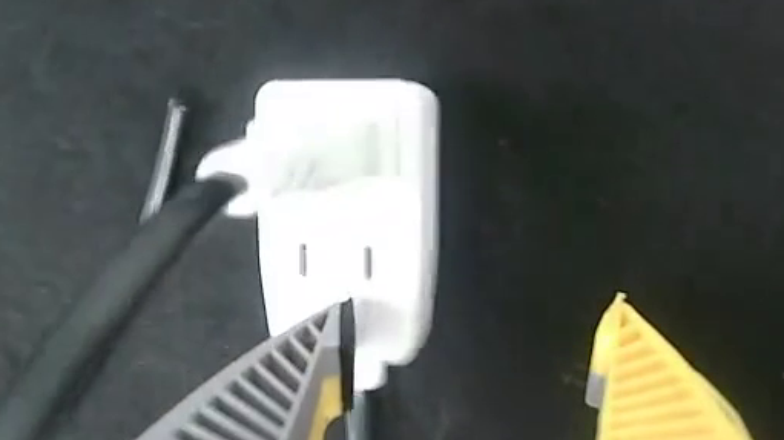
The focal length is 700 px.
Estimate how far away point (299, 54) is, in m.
0.140
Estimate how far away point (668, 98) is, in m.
0.133
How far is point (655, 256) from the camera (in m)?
0.135
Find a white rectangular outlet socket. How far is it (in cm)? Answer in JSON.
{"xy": [355, 236], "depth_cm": 12.8}
